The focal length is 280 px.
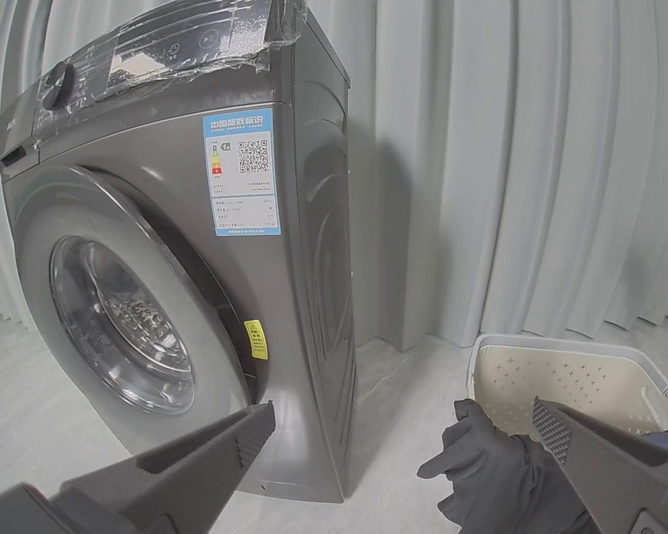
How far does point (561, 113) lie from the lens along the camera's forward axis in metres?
0.548

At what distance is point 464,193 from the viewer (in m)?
0.731

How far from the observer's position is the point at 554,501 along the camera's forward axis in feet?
0.723

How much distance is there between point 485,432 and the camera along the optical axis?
0.906 ft

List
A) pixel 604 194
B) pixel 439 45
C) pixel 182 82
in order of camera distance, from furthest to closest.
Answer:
pixel 604 194, pixel 439 45, pixel 182 82

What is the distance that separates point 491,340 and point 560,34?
2.758 feet

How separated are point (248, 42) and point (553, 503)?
24.05 inches

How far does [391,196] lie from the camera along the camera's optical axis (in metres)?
0.760

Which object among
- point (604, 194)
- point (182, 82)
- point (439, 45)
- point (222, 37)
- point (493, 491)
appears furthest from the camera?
point (604, 194)

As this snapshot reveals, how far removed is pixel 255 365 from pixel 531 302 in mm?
985

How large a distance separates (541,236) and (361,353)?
0.718 metres

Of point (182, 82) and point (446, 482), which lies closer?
point (182, 82)

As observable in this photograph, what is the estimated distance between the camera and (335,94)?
1.326 ft

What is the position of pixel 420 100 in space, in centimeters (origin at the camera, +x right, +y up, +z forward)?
(19.8, 42.0, 60.3)

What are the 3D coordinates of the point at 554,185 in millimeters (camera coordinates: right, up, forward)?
(647, 254, 641)

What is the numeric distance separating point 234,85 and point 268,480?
0.621 m

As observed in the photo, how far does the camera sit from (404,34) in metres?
0.568

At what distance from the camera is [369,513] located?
1.525 feet

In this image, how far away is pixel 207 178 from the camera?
9.53 inches

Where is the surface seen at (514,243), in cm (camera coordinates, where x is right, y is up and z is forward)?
(56.5, 7.8, 75.2)

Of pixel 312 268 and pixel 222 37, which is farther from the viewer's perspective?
pixel 312 268

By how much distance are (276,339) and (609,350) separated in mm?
604

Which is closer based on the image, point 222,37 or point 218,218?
point 222,37
